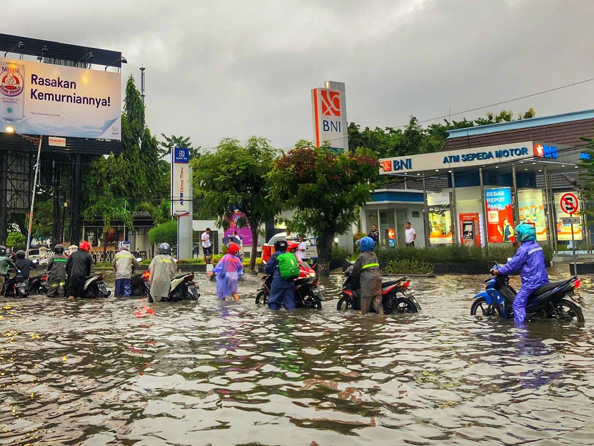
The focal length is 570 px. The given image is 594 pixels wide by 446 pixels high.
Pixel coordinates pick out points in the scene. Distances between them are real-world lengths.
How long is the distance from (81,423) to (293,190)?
1933 cm

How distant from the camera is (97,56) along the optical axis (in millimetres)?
50500

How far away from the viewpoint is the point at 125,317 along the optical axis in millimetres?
12213

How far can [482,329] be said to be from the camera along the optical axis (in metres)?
9.51

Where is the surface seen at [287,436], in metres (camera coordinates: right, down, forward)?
(-0.07, 1.67, 4.48)

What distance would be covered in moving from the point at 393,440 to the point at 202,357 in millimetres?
3768

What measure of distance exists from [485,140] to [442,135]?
423 inches

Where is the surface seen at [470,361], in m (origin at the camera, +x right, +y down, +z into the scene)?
(2.12, 1.69, 7.06)

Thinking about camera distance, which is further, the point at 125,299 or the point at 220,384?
the point at 125,299

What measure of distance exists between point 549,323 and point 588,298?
445cm

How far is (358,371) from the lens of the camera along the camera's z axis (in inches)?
263

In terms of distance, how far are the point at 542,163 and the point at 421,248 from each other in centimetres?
866

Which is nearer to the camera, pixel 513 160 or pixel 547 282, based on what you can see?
pixel 547 282

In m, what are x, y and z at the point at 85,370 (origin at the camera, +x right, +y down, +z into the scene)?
(-2.59, 1.81, 6.92)

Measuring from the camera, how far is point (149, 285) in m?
16.0

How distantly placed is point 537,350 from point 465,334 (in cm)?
155

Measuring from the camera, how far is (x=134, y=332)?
389 inches

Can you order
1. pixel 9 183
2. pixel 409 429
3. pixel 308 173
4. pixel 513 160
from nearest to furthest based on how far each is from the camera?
pixel 409 429
pixel 308 173
pixel 513 160
pixel 9 183

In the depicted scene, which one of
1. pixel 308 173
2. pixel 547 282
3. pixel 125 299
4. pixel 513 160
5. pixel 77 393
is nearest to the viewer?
pixel 77 393

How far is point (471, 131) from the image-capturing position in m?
44.7

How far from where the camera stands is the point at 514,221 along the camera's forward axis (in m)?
29.2

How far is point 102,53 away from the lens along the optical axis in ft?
166
